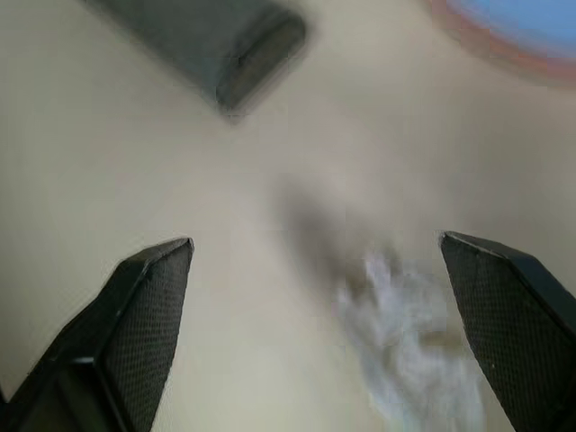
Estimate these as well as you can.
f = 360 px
Camera distance of the small white crumpled scrap at pixel (404, 324)?
About 138 mm
Distance from point (208, 69) to the small white crumpled scrap at pixel (404, 324)?
About 144 mm
Could you figure out which of point (301, 61) and point (284, 229) is farther away?
Point (301, 61)
hey which is further back, point (89, 319) or point (208, 69)
Point (208, 69)
Along the viewing direction, how far away is point (154, 394)?
About 71 mm
which one closer to camera, point (364, 363) or point (455, 256)?
Point (455, 256)
